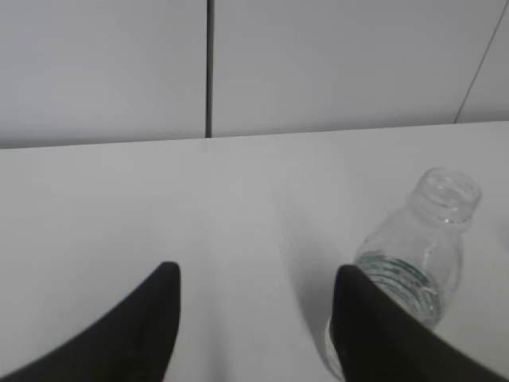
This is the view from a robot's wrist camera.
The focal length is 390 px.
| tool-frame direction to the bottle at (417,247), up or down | Down. |
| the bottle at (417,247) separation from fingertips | 12.3 cm. |
